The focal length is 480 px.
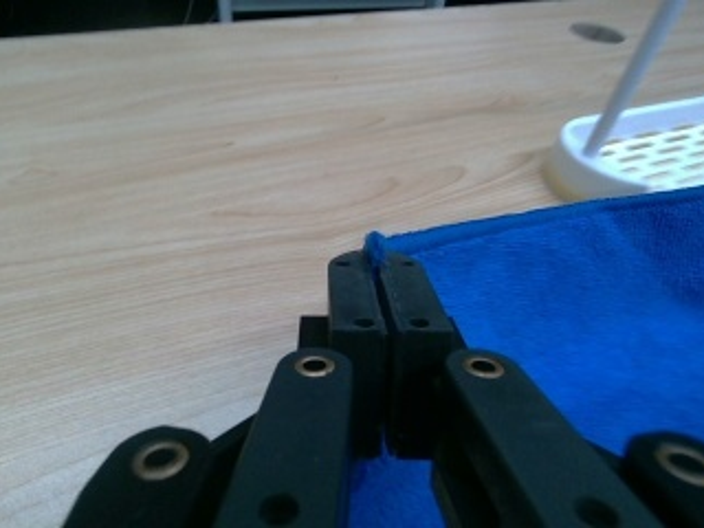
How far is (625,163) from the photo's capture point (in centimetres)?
27.3

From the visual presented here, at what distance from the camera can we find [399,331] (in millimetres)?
80

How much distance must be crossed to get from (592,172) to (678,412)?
0.121 meters

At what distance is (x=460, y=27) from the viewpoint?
17.11 inches

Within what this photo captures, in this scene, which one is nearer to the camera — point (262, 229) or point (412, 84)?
point (262, 229)

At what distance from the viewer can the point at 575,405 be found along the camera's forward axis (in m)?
0.172

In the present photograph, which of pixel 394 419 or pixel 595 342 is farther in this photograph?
pixel 595 342

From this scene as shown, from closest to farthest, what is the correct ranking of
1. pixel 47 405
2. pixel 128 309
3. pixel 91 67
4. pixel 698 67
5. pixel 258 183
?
pixel 47 405
pixel 128 309
pixel 258 183
pixel 91 67
pixel 698 67

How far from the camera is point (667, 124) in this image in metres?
0.308

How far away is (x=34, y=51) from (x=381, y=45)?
0.260 metres

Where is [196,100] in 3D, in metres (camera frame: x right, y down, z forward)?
(-0.099, -0.105, 0.300)

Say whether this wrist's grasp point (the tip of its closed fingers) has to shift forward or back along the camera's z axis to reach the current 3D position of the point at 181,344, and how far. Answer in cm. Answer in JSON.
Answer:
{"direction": "forward", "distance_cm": 6.1}

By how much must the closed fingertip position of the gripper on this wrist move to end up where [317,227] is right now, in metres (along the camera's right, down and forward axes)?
(-0.019, -0.025, 0.113)

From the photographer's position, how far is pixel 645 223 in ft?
0.652

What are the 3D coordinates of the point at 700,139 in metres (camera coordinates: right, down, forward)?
(0.212, -0.076, 0.302)

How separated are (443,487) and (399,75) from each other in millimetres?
330

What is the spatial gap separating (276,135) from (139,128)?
7.9 cm

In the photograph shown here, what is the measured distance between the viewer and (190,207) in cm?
22.8

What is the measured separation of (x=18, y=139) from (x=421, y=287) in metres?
0.263

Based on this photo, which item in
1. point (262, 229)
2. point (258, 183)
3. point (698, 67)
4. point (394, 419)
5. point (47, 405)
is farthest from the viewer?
point (698, 67)

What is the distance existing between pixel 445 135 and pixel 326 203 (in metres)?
0.104

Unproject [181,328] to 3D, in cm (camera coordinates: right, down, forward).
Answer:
(-6.5, 2.5, 17.9)

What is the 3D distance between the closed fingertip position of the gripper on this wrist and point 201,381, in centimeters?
8.3

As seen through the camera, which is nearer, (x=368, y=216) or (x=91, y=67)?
(x=368, y=216)

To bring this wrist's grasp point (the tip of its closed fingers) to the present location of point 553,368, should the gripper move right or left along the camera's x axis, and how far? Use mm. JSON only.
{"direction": "right", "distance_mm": 71}

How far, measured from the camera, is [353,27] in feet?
1.348

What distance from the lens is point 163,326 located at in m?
0.179
